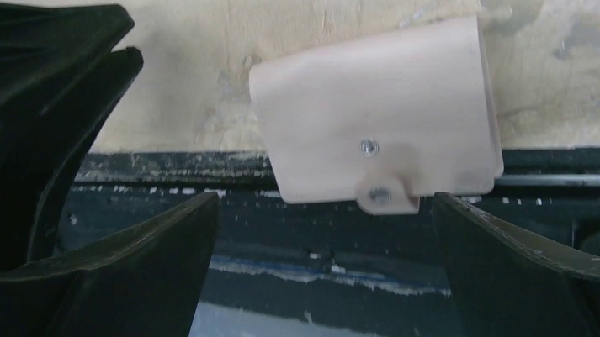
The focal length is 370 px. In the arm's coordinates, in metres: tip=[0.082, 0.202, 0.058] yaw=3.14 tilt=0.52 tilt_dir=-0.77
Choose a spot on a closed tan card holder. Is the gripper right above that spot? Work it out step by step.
Closed tan card holder: pixel (378, 114)
Where the gripper would land: (352, 165)
Gap right in the picture: about 0.011 m
Gap up in the picture: about 0.028 m
Picture right, in the arm's axes = (cos(yaw), sin(yaw)) = (cos(3.14), sin(3.14)) = (-1.000, 0.002)
Picture up, in the arm's axes = (-sin(yaw), cos(yaw)) = (-0.002, -1.000)
Move = gap right * picture right + gap up * picture up = 0.011 * (-1.000, 0.002) + 0.028 * (-0.002, -1.000) = (-0.011, -0.028) m
Goal = tip + move = (0.082, 0.202) + (-0.011, -0.028) = (0.071, 0.174) m
Distance to move = sqrt((-0.011)^2 + (-0.028)^2) = 0.030 m
Lined up (within 0.02 m)? 0.030 >= 0.02, so no
